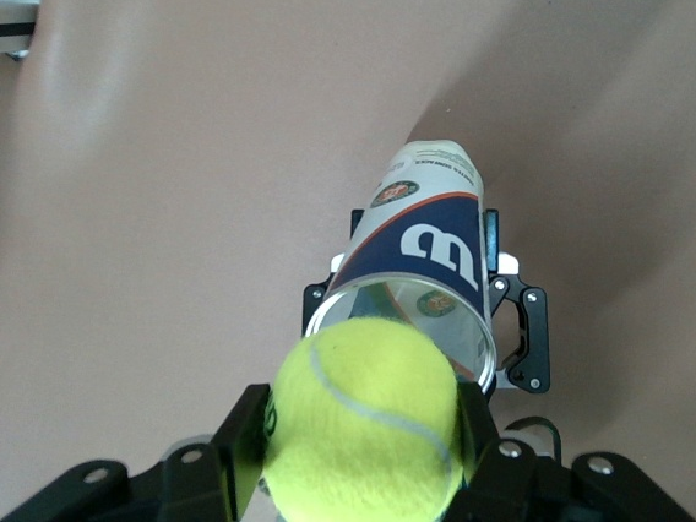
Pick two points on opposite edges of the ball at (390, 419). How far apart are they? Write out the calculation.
Actual span ~ 5.5 cm
Edges: (267, 419), (458, 419)
Span in the image = 458 - 267 = 191 px
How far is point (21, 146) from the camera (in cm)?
42.2
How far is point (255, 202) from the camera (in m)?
0.403
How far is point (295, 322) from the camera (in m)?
0.451
